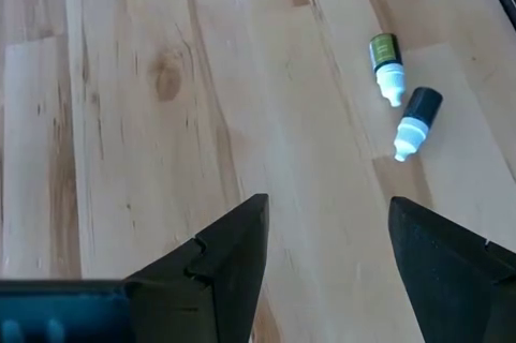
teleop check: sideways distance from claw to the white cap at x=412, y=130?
I need to move sideways to line up with the white cap at x=412, y=130, and the move is 55 mm to the right.

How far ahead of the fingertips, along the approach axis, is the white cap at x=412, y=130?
Projected onto the approach axis, the distance from the fingertips to the white cap at x=412, y=130 comes to 106 mm.

